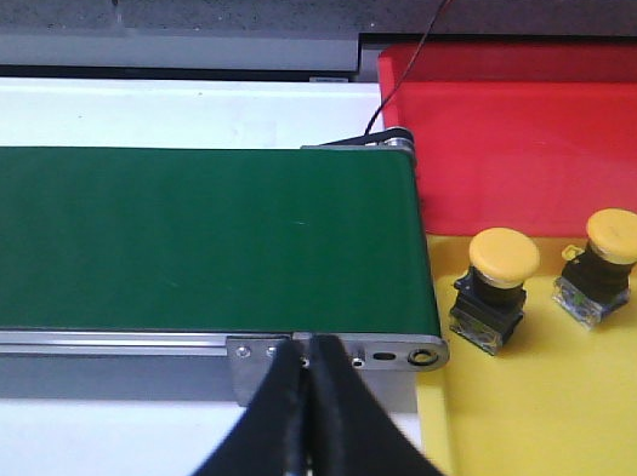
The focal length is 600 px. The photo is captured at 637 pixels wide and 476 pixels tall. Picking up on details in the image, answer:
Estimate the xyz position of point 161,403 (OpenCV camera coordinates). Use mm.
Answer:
(-93, 99, 358)

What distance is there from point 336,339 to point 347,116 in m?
0.47

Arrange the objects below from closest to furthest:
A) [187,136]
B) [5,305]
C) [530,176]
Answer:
[5,305], [530,176], [187,136]

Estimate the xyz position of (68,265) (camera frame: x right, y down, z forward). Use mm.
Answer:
(-141, 16, 337)

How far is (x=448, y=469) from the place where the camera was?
0.31 meters

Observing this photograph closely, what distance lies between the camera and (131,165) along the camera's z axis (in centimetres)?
39.4

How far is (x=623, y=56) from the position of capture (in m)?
0.57

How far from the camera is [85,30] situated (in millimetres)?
553

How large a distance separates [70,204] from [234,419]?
0.17 metres

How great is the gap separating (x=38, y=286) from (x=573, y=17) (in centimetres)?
48.3

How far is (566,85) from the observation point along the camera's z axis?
0.59 meters

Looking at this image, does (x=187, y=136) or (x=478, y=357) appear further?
(x=187, y=136)

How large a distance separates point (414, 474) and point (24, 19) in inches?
23.23

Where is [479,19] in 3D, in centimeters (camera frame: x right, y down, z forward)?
(14.4, -19.5, 53.4)

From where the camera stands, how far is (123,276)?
0.33 meters

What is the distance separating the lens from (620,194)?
48.4 centimetres

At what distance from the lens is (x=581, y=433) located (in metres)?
0.34

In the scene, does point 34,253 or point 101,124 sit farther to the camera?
point 101,124

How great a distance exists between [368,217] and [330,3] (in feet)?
0.84

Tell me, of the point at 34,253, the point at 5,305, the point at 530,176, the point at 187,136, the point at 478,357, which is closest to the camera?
the point at 5,305

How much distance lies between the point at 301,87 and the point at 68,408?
14.54 inches

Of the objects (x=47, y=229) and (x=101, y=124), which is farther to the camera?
(x=101, y=124)

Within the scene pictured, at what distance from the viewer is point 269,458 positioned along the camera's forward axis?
0.243 feet
